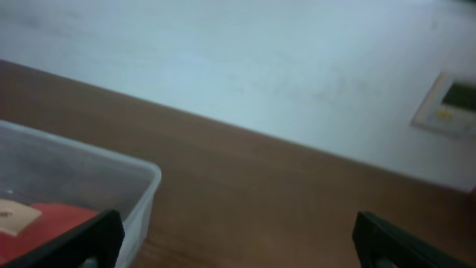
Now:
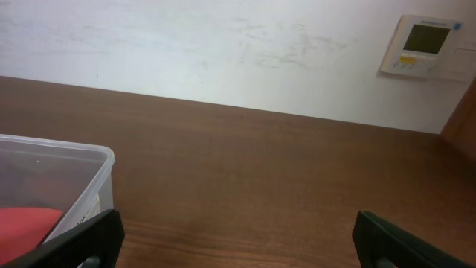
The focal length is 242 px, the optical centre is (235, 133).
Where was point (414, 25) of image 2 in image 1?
[453, 84]
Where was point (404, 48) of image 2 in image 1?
[441, 103]
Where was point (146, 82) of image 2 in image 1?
[183, 98]
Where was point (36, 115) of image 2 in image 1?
[83, 116]
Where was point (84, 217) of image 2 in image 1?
[133, 232]
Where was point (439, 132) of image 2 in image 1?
[469, 190]
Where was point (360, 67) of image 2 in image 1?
[392, 115]
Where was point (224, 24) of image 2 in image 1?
[266, 57]
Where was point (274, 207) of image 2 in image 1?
[294, 244]
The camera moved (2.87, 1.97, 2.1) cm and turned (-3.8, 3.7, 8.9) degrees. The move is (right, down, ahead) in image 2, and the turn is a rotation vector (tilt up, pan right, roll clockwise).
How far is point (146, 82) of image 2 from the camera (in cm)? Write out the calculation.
In image 1: (183, 98)
Lens distortion: small
Corrected for the turn = (183, 98) rotated by (3.8, -3.7, -8.9) degrees = (160, 91)
Shift in x = 160 - 146 = 14 px
Pixels from centre = 160 - 235 = -75 px
Depth = (focal length · move right - pixels from centre · move ahead) / shift = (242 · 2.87 - (-75) · 2.1) / 14 = (694.54 - (-157.5)) / 14 = 852.04 / 14 = 60.9 cm
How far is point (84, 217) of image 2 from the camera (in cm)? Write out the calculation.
In image 1: (133, 232)
Lens distortion: small
Corrected for the turn = (133, 232) rotated by (3.8, -3.7, -8.9) degrees = (133, 232)
Shift in x = 133 - 84 = 49 px
Pixels from centre = 133 - 235 = -102 px
Depth = (focal length · move right - pixels from centre · move ahead) / shift = (242 · 2.87 - (-102) · 2.1) / 49 = (694.54 - (-214.2)) / 49 = 908.74 / 49 = 18.5 cm
